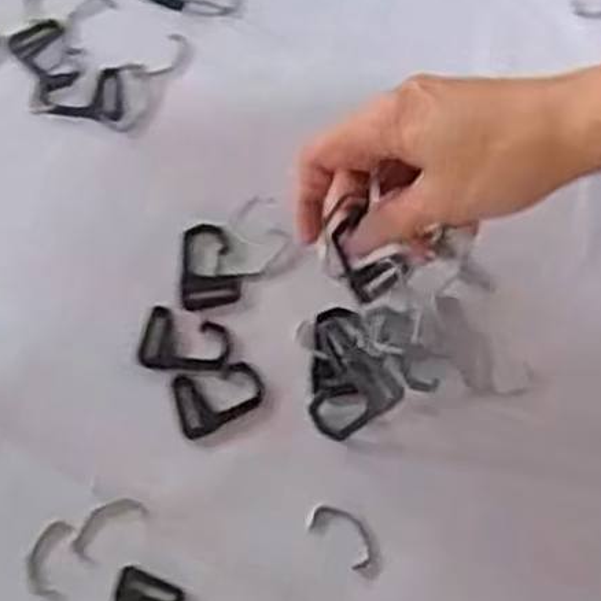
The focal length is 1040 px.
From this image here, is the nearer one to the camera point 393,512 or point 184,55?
point 393,512

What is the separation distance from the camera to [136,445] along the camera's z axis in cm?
46.6

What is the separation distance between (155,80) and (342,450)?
0.209m

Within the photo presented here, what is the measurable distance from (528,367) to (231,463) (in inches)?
5.76

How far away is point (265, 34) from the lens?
21.27 inches

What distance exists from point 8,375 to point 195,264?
10.2 centimetres

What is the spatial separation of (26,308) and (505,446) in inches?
9.14

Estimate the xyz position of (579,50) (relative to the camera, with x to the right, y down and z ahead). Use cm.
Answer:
(14.7, -13.3, 55.3)

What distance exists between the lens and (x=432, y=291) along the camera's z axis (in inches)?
19.45

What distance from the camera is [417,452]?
475mm

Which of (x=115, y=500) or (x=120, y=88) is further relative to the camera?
(x=120, y=88)

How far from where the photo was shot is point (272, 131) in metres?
0.514

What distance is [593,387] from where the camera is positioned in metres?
0.494

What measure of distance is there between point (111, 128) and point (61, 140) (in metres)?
0.026

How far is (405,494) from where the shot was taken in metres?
0.471

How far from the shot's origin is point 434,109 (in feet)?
1.311

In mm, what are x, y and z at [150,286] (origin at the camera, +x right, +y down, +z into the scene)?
(-72, -7, 492)

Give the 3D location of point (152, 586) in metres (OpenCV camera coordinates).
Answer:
(-0.064, 0.124, 0.449)

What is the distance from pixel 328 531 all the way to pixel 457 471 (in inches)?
2.55

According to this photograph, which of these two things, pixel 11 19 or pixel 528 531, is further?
pixel 11 19

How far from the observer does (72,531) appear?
452mm
